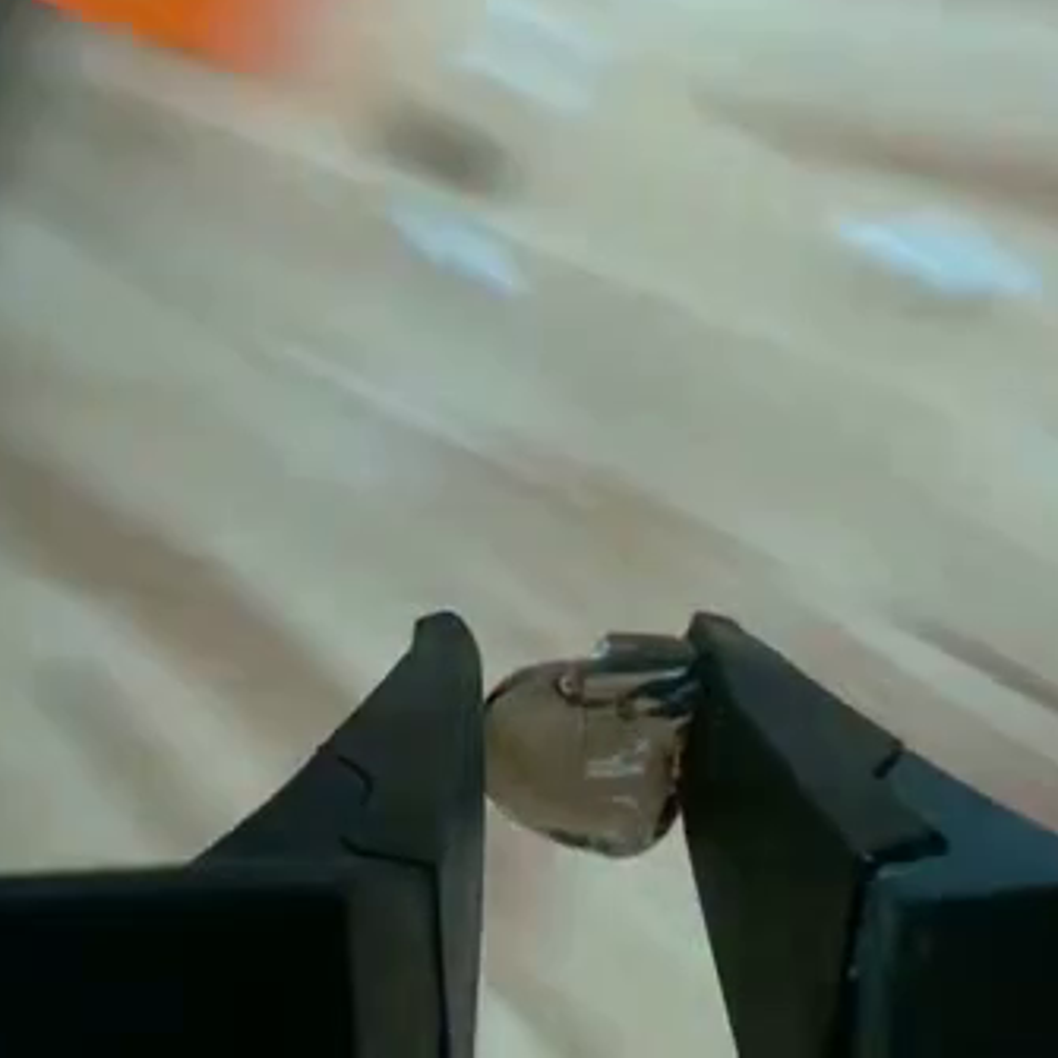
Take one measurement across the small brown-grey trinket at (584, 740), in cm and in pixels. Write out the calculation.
Real size ≈ 2.0 cm
Edge pixels: (569, 845), (598, 645)
Size in pixels = sqrt((598 - 569)^2 + (845 - 645)^2) = 202 px
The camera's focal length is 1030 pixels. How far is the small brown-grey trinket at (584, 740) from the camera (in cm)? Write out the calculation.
Depth = focal length * real size / size in pixels = 1030 * 2.0 / 202 = 10.2 cm
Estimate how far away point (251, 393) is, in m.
0.34
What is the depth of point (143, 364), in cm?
37.3
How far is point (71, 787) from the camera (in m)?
0.35
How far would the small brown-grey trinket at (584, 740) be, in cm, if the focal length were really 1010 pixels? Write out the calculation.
Depth = focal length * real size / size in pixels = 1010 * 2.0 / 202 = 10.0 cm
